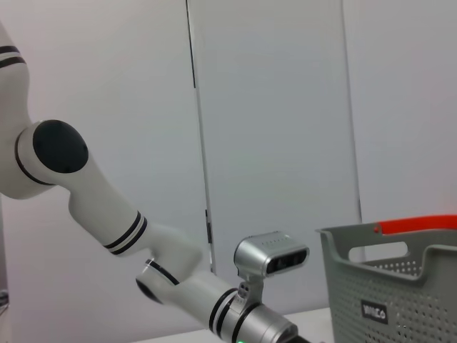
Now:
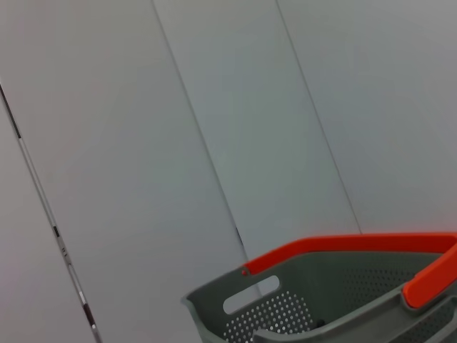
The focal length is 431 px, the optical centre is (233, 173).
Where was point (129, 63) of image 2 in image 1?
[303, 17]
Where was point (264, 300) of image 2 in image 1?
[389, 262]
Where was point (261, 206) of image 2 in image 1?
[399, 179]
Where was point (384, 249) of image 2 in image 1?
out of view
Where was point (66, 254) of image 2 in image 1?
[206, 173]
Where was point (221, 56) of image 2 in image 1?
[402, 22]
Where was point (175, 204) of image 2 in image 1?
[309, 158]
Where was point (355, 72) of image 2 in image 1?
out of view
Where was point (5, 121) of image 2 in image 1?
[187, 43]
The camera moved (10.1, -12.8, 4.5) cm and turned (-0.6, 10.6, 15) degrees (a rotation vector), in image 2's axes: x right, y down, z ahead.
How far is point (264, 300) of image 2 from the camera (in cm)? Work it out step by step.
Match in image 1: (389, 262)
Lens distortion: small
Without the rotation = (389, 262) rotated by (0.6, -10.6, -15) degrees = (320, 222)
Shift in y = 222 - 300 = -78 px
Pixels from centre = 222 - 173 = 49 px
Depth = (focal length · move down - pixels from centre · move ahead) / shift = (431 · (-12.8) - 49 · 4.5) / (-78) = (-5516.8 - 220.5) / (-78) = -5737.3 / (-78) = 73.6 cm
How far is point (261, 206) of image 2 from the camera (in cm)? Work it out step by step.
Match in image 1: (399, 179)
Lens distortion: small
Without the rotation = (399, 179) rotated by (0.6, -10.6, -15) degrees = (309, 143)
Shift in y = 143 - 206 = -63 px
Pixels from centre = 143 - 173 = -30 px
Depth = (focal length · move down - pixels from centre · move ahead) / shift = (431 · (-12.8) - (-30) · 4.5) / (-63) = (-5516.8 - (-135)) / (-63) = -5381.8 / (-63) = 85.4 cm
